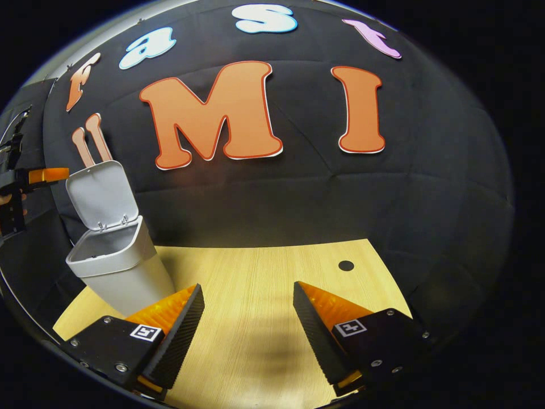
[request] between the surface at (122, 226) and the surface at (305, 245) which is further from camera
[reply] The surface at (305, 245).
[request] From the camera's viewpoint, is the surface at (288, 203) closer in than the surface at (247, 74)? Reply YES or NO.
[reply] NO.
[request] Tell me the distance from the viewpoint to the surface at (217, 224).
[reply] Approx. 23 inches.
